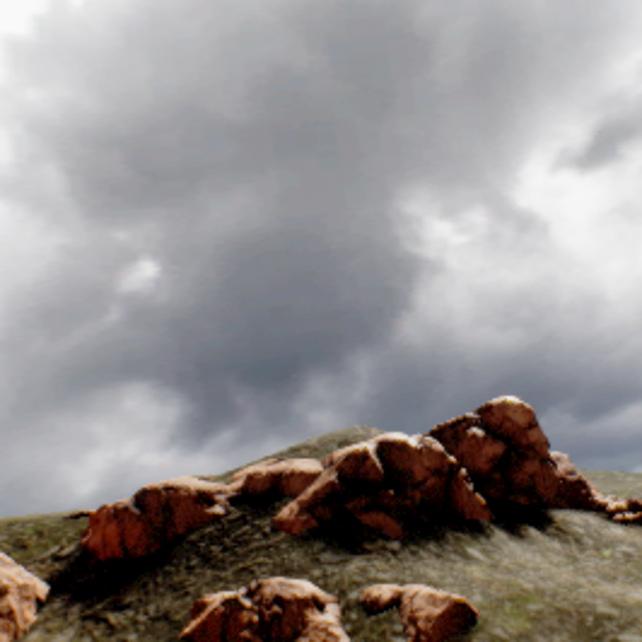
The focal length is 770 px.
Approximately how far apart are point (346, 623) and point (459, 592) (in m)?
5.17

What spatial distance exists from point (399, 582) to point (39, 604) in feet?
63.3

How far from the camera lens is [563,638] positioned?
30.7 metres

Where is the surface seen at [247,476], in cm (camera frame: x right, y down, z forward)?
(-379, 918, 4679)

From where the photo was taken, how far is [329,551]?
39.0 m

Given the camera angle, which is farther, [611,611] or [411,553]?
[411,553]

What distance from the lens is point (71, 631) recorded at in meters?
39.8

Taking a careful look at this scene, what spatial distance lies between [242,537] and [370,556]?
7652 millimetres

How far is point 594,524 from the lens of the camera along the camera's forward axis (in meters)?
46.7

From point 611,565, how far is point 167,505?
81.6ft

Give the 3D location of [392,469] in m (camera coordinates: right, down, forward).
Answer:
(4.35, 8.46, 43.65)

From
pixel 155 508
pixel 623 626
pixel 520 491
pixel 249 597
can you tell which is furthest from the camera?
pixel 520 491

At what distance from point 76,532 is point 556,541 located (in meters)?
29.3

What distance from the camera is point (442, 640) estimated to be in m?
30.8

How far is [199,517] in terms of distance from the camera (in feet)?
150

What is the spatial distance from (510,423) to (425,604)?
2129 cm

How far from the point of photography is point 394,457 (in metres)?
43.8

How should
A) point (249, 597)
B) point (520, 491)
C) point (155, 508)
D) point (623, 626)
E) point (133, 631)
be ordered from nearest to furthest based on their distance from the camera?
point (623, 626) → point (249, 597) → point (133, 631) → point (155, 508) → point (520, 491)

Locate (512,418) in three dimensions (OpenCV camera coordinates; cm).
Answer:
(1331, 685, 5130)

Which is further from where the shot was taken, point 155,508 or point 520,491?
point 520,491

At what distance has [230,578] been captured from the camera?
39.6m

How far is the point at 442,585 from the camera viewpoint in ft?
116

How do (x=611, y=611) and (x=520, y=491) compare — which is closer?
(x=611, y=611)
